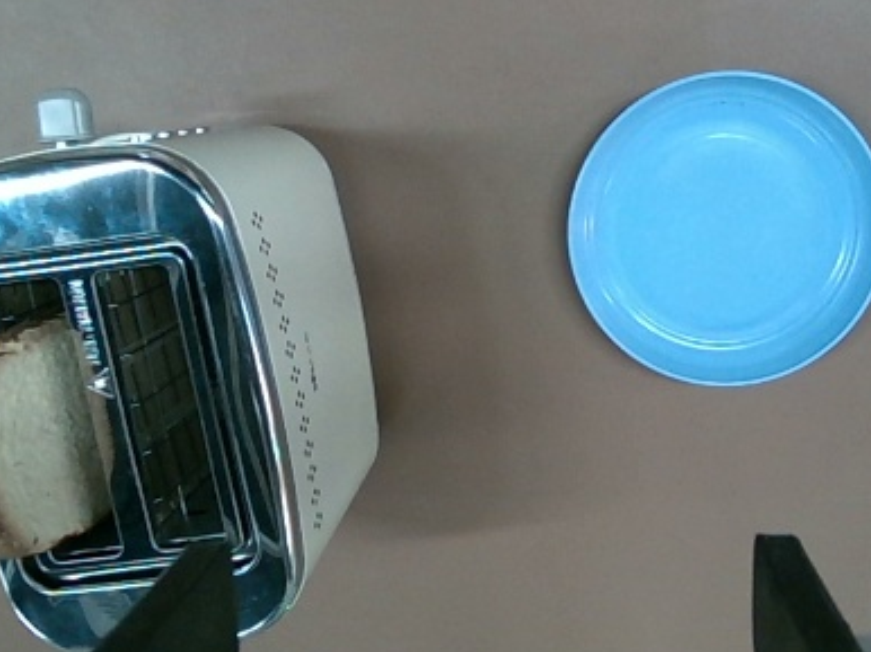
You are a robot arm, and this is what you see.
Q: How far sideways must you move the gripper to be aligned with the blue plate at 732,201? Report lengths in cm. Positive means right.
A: 12.1
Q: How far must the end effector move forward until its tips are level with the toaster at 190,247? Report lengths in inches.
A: 9.1
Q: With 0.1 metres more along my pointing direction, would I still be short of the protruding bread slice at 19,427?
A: yes
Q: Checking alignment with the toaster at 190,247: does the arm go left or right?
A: left
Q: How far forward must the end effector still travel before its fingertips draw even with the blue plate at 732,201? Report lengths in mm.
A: 396
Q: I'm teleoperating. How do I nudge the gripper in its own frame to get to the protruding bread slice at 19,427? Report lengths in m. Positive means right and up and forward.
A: [-0.227, -0.047, 0.215]
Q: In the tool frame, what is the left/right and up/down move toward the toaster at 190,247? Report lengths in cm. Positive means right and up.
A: [-15.4, 3.2]
